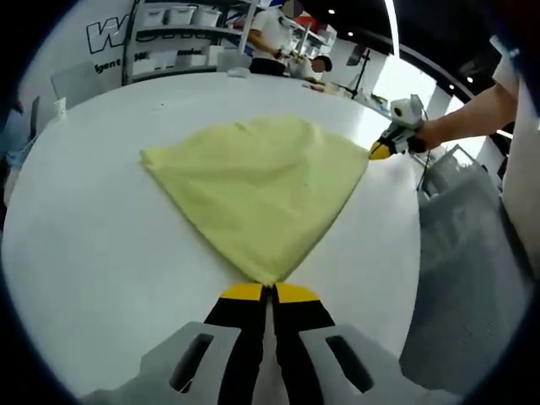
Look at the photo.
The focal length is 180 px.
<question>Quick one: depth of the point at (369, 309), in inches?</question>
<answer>Approximately 4.7in</answer>
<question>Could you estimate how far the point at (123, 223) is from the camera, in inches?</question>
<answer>Approximately 4.7in</answer>
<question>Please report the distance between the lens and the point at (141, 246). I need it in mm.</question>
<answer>Approximately 112mm</answer>
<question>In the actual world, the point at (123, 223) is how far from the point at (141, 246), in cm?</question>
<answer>Approximately 3.4cm</answer>
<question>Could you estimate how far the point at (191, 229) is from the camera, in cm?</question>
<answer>Approximately 13.7cm</answer>
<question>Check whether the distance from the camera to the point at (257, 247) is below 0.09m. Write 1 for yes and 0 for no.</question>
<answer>0</answer>
